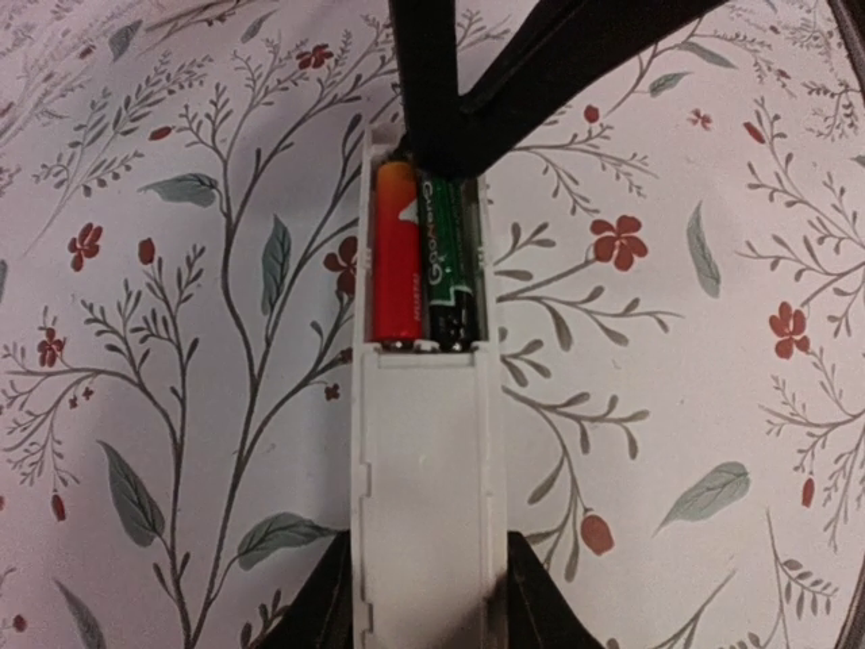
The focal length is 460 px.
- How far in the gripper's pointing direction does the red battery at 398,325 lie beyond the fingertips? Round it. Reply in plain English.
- The gripper's remaining advance to be level with the red battery at 398,325 is 0.02 meters.
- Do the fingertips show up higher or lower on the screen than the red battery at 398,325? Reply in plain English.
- The fingertips are lower in the image.
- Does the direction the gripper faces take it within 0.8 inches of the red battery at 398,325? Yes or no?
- No.
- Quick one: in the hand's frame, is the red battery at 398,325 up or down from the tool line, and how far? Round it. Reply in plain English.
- In the gripper's frame, the vertical correction needed to align with the red battery at 398,325 is 0.05 meters up.
